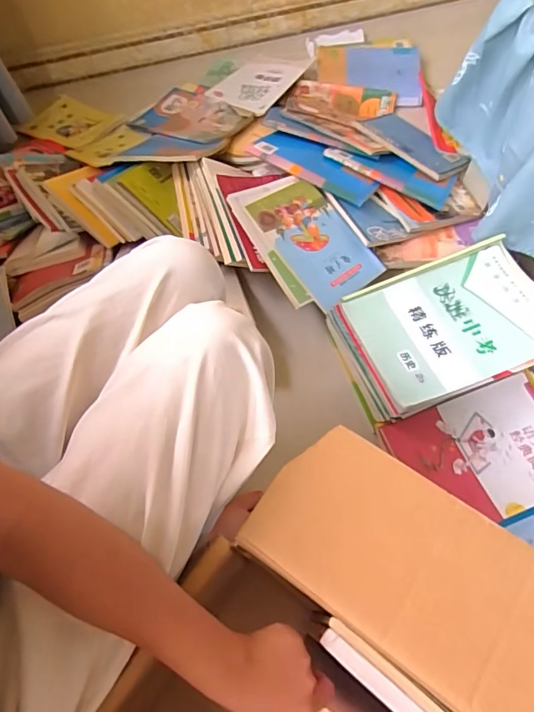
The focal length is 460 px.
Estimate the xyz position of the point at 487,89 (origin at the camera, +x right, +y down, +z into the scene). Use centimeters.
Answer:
(39.5, -47.9, 83.2)

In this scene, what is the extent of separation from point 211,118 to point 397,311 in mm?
741

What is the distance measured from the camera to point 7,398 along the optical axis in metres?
0.431

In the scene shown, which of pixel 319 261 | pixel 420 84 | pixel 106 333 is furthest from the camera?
pixel 420 84

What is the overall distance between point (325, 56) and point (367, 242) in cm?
69.5

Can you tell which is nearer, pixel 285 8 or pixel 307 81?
pixel 307 81

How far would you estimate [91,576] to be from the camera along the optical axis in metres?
0.314

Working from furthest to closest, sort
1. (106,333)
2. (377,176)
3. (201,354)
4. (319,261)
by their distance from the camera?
1. (377,176)
2. (319,261)
3. (106,333)
4. (201,354)

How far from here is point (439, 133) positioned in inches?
44.18

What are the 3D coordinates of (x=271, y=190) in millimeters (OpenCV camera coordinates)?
(8, -314, 866)

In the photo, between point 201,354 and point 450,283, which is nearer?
point 201,354

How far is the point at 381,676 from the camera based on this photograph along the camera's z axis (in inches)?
17.17

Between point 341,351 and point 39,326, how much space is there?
516mm

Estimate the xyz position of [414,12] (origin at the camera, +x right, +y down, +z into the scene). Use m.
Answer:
(0.436, -1.022, 1.366)

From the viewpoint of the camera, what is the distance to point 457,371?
682mm

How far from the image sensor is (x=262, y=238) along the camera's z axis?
32.38 inches

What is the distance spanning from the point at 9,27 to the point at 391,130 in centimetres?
112.2

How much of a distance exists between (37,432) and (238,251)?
503 mm

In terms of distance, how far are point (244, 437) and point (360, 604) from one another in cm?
17.1

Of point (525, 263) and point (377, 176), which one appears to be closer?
point (525, 263)

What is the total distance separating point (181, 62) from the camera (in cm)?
136.8

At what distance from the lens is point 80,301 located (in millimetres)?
447

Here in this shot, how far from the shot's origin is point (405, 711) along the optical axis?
1.396ft
